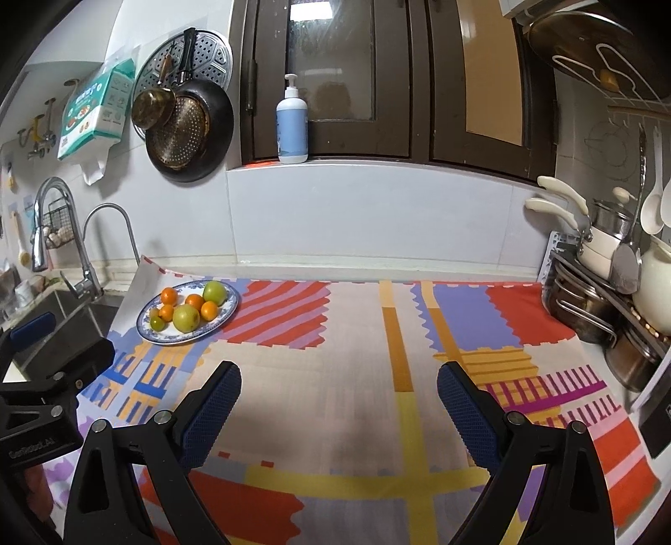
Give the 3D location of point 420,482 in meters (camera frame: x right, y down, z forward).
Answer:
(0.080, 0.191, 0.192)

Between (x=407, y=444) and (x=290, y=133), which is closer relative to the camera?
(x=407, y=444)

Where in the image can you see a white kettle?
[654, 289]

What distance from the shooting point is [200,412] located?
6.9 centimetres

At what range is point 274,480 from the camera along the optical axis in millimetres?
196

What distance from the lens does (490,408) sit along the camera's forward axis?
2.68 inches

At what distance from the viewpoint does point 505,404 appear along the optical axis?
264 mm

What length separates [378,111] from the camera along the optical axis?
0.433m

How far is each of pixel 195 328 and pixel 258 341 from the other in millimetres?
115

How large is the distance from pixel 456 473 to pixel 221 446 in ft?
0.822

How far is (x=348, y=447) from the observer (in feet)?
0.772

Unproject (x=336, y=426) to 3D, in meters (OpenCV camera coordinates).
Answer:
(-0.003, 0.153, 0.259)

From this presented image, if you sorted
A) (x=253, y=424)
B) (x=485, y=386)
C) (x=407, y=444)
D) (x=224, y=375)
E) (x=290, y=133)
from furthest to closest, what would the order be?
(x=290, y=133) → (x=485, y=386) → (x=253, y=424) → (x=407, y=444) → (x=224, y=375)

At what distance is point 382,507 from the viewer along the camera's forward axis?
172 mm

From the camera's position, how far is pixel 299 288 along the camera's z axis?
0.522 m

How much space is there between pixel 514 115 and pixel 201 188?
2.386ft

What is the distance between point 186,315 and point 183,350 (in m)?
0.058

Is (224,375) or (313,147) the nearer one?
(224,375)
